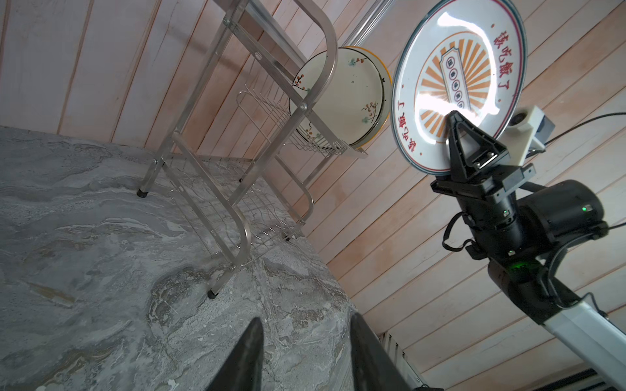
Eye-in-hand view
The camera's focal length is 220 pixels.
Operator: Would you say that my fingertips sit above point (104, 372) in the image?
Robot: Yes.
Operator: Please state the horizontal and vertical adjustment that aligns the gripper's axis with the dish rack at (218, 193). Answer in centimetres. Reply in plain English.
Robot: The gripper should go 13.3 centimeters left and 5.5 centimeters down.
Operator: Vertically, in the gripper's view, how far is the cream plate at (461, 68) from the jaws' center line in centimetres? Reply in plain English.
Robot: Offset is 10.3 centimeters up.
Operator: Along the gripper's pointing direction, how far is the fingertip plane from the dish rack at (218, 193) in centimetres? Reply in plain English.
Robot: Around 25.1 centimeters to go.
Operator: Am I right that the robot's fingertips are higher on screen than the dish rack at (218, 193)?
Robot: No.
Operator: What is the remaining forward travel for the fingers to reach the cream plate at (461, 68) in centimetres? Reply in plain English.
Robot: Approx. 22.6 centimeters.
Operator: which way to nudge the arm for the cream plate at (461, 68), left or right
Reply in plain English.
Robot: The answer is right.
